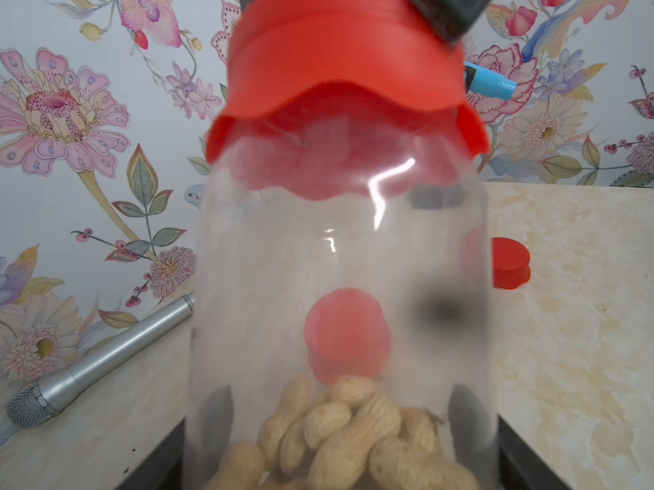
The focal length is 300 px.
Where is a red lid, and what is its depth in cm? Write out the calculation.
Location: (510, 255)
Edge pixels: (510, 239), (512, 289)
Size in the image = √((512 − 510)² + (289 − 239)²) = 50 px
Physical size ≈ 6.5 cm
Depth = focal length × physical size ÷ size in the image = 300 × 6.5 ÷ 50 = 39.0 cm
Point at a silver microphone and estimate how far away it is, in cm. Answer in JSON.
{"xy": [40, 402], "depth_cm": 34.4}
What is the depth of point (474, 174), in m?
0.064
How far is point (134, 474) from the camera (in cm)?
6.2
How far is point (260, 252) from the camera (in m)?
0.063
